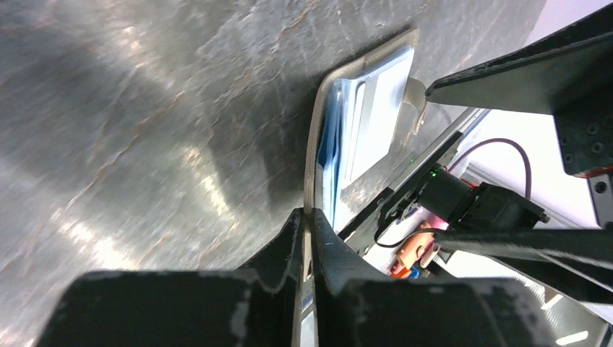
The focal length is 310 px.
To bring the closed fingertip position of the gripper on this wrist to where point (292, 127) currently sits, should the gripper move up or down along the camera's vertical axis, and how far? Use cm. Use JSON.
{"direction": "up", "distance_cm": 4.4}

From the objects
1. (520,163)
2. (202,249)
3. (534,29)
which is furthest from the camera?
(520,163)

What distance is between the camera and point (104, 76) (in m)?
0.092

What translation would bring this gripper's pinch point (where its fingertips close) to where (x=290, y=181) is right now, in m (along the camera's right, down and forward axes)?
(-0.011, -0.014, 0.055)

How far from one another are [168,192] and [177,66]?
0.181 feet

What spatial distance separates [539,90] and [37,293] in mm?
235

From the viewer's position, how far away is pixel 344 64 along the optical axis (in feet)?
0.576

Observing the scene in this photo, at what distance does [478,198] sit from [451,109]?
0.122 m

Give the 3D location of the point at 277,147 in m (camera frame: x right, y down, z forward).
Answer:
(-0.019, -0.015, 0.174)

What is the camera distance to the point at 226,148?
14.6cm

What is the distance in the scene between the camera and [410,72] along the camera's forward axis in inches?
9.64

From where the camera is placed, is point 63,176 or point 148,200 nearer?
point 63,176

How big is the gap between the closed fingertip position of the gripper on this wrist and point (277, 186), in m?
0.052

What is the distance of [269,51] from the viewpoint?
13.2cm

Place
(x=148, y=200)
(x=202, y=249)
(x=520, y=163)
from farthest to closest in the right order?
(x=520, y=163)
(x=202, y=249)
(x=148, y=200)

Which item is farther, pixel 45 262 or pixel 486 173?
pixel 486 173

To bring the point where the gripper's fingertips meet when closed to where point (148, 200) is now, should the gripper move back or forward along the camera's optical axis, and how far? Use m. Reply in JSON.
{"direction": "back", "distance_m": 0.020}

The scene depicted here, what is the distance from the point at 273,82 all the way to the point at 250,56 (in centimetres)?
2.0

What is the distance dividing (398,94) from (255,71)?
13.7 centimetres

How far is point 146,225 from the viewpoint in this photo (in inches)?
5.36

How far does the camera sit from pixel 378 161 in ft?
0.989

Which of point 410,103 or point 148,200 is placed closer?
point 148,200

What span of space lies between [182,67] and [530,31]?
1.801ft

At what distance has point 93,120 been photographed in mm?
97

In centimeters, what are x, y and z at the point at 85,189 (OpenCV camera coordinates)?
(-7.8, 0.5, 10.7)

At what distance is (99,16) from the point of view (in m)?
0.083

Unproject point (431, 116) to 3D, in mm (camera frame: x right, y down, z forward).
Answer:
(132, -65, 345)
